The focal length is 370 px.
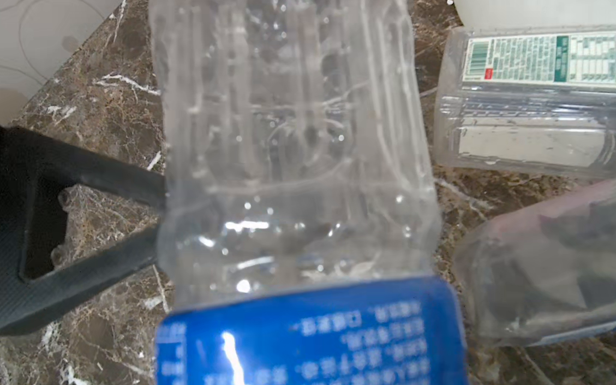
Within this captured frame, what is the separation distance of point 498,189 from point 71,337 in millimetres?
309

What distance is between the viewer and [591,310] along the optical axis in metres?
0.128

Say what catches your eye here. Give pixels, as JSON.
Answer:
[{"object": "crumpled clear bottle", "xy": [289, 127]}, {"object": "square clear bottle", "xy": [545, 98]}]

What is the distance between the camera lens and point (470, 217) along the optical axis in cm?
20.9

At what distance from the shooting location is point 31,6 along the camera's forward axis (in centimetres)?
46.3

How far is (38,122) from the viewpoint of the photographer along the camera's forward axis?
415 mm

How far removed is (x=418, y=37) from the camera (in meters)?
0.283

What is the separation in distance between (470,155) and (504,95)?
0.119 ft

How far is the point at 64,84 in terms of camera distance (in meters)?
0.430

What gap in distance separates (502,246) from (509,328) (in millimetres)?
30

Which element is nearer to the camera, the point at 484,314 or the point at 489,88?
the point at 484,314

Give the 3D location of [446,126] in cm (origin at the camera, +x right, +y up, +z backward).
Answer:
(7.2, 3.1, -18.8)

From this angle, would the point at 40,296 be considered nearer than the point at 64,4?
Yes

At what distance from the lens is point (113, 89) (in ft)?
1.287

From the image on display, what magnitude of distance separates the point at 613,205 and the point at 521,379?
8.6cm

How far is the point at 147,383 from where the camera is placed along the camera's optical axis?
235 mm

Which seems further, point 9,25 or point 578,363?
point 9,25

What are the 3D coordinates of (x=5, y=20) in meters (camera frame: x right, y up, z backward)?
(-0.338, 0.178, -0.452)
